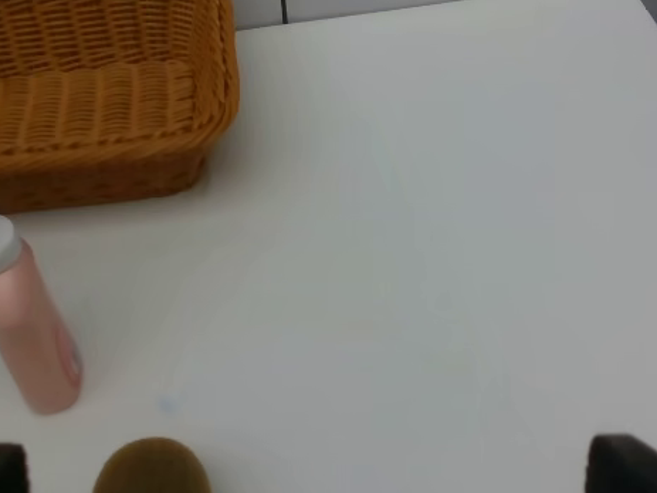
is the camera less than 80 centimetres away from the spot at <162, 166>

Yes

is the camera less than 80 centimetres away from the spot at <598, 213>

Yes

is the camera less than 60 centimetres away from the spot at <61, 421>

Yes

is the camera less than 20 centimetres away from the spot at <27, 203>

No

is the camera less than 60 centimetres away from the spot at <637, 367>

Yes

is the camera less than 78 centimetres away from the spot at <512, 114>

Yes

